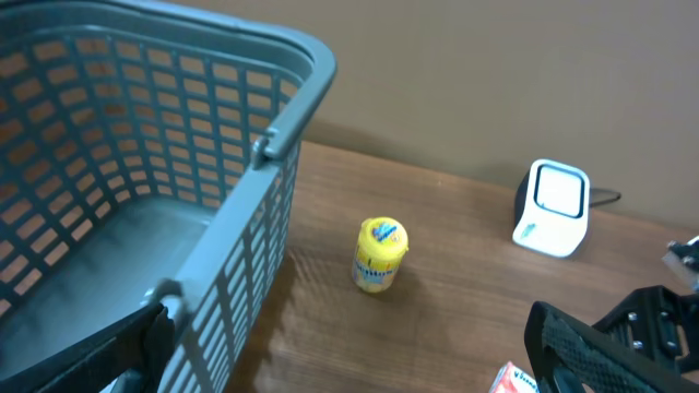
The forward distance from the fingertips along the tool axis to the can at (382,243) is 26.0 centimeters.
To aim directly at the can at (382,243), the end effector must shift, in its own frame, down.
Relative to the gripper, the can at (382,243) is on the right.
